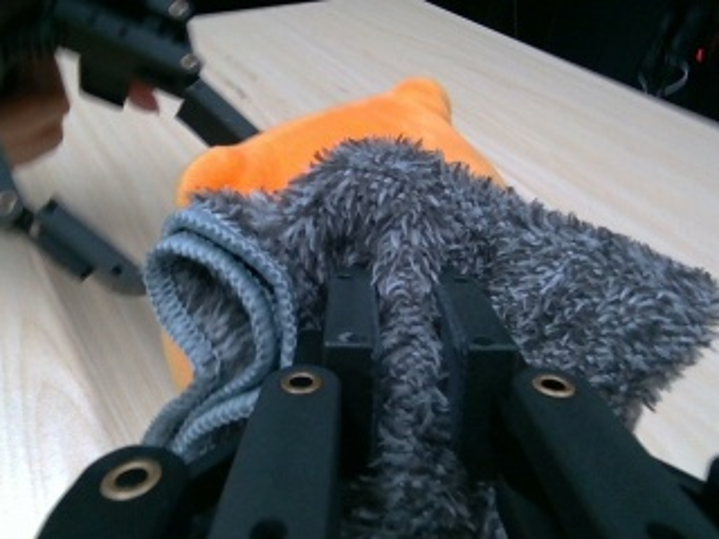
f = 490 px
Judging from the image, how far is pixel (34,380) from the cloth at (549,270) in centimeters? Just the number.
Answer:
20.3
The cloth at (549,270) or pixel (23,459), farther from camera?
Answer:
pixel (23,459)
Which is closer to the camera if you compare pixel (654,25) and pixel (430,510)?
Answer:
pixel (430,510)
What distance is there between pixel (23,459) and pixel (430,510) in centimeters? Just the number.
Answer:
16.8
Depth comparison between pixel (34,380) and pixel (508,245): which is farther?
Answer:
pixel (34,380)
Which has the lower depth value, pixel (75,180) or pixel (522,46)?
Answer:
pixel (75,180)
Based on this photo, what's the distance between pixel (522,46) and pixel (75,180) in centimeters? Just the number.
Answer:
48.3
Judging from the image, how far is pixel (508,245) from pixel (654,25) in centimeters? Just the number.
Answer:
164.8
